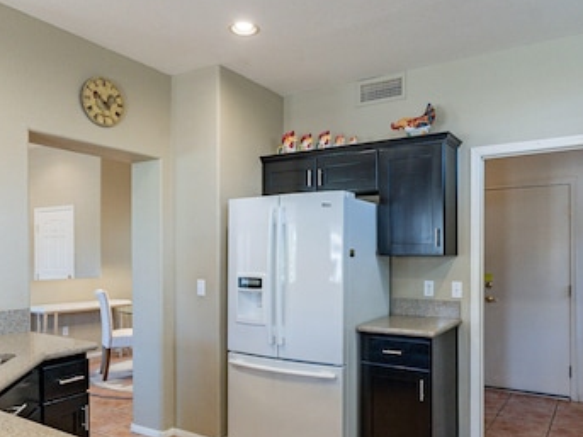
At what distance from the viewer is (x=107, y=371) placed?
514cm

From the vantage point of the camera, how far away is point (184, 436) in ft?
11.4

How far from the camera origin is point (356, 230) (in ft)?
9.92

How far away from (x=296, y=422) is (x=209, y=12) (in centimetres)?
246

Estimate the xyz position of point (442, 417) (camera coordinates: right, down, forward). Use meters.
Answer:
(0.95, 1.24, 2.88)

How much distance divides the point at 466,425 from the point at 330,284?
1.41 metres

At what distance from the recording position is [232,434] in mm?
3218

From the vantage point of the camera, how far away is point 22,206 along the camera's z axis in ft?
9.05

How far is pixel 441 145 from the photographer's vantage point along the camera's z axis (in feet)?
10.3

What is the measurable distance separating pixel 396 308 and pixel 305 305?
86 centimetres

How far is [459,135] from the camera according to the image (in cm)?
333

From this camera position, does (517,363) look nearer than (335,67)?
No

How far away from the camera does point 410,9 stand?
272 centimetres

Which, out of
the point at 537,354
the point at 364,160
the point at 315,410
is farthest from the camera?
the point at 537,354

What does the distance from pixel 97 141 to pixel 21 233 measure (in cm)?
79

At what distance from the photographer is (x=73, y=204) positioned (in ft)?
21.0

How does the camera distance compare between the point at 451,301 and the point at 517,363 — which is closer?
the point at 451,301

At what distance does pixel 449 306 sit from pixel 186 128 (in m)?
2.28

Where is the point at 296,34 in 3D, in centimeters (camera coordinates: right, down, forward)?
(4, -110, 304)

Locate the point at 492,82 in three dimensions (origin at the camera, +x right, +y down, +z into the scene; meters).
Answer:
(1.33, -0.89, 3.24)

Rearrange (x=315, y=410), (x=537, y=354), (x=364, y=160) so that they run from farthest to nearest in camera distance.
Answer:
(x=537, y=354) > (x=364, y=160) > (x=315, y=410)

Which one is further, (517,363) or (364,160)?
(517,363)

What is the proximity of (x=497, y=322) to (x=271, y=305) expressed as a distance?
8.79 ft
